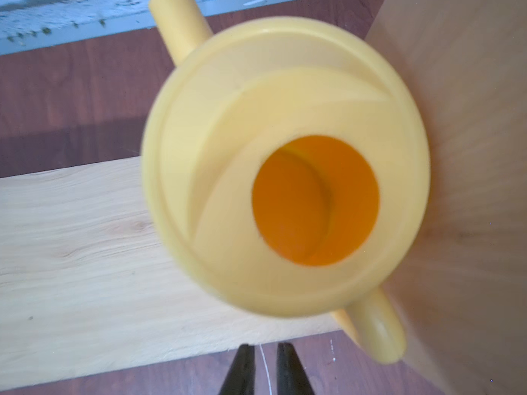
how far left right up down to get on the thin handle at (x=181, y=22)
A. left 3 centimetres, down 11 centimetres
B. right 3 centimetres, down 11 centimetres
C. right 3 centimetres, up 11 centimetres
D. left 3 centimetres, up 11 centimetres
D
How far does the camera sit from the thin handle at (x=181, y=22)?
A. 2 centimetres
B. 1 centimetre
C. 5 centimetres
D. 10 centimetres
D
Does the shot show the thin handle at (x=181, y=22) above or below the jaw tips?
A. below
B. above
B
